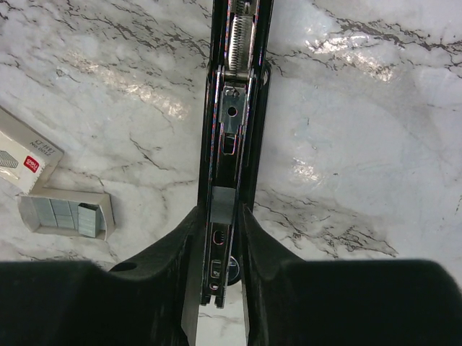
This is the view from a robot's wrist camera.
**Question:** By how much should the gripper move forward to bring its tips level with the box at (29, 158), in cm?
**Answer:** 3.2

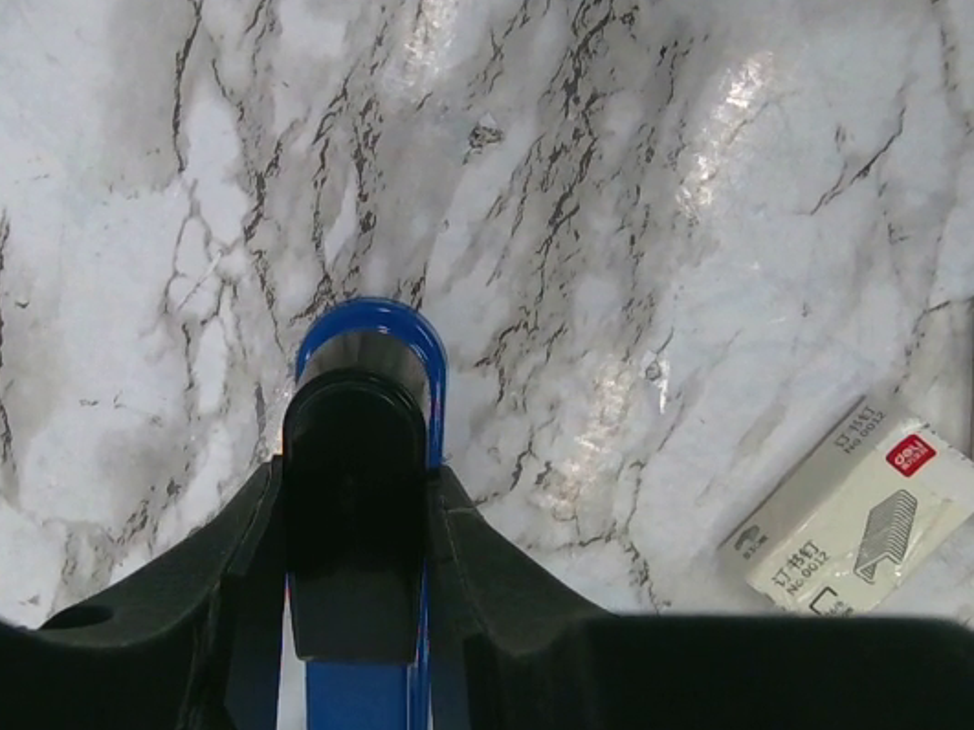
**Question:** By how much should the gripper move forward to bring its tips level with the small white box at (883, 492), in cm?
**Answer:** 0.7

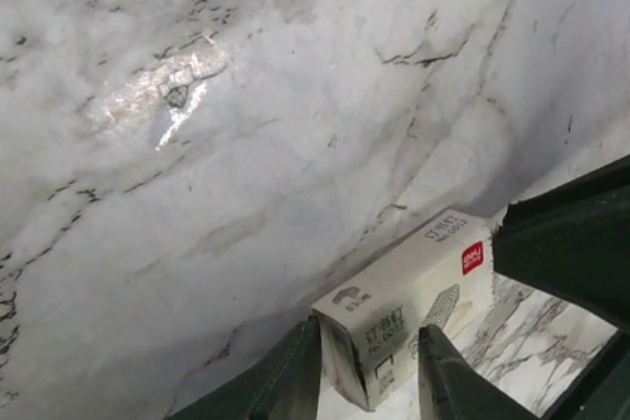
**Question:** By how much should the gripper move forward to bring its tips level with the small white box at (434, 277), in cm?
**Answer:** 1.5

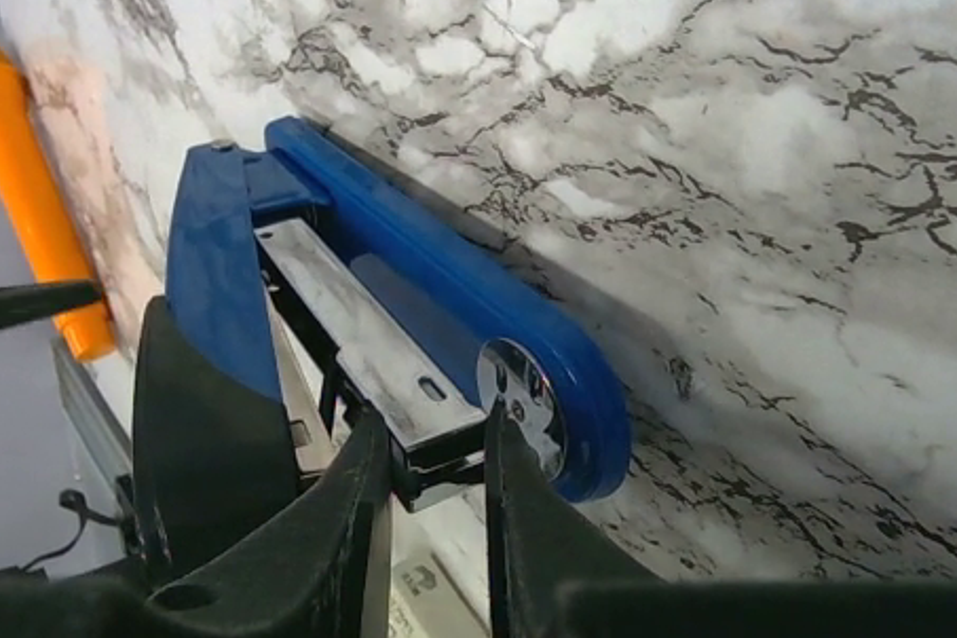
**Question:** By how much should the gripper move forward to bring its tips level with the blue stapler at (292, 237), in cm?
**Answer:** 6.7

